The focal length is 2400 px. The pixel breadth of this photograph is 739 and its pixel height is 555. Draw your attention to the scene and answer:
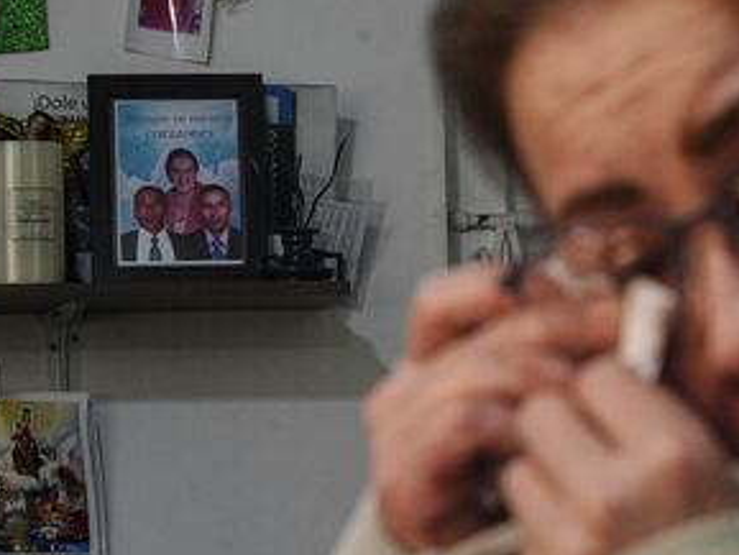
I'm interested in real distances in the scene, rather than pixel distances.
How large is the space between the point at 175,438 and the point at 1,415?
27 cm

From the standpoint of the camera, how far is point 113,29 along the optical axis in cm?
376

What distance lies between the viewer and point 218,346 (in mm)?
3751

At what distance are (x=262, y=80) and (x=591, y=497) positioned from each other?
3048mm

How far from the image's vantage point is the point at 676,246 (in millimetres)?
756

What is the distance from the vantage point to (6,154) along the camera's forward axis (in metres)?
3.58

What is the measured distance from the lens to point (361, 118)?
378 cm

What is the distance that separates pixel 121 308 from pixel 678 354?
3.03 m

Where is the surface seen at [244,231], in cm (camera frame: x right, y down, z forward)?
(-19, -7, 364)

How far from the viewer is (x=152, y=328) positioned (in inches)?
148

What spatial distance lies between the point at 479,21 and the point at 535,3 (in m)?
0.04

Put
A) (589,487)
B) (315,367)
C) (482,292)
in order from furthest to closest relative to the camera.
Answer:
(315,367) → (482,292) → (589,487)

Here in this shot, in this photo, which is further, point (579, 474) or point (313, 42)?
point (313, 42)

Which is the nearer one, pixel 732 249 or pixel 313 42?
pixel 732 249

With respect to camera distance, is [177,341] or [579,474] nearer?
[579,474]

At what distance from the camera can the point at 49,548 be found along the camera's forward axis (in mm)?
3725

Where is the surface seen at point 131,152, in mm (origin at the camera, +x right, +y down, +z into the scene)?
(-359, -190, 3647)

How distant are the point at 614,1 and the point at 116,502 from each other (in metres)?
3.01

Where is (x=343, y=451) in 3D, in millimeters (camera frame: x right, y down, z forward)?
(-40, 270, 3736)

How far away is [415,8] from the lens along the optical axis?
3.79 meters

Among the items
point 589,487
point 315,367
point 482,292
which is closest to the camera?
point 589,487

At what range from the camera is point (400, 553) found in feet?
2.78

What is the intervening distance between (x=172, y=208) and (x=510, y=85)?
2.81m
